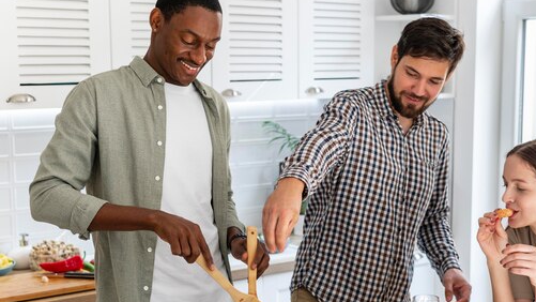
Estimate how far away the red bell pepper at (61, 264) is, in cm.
357.4
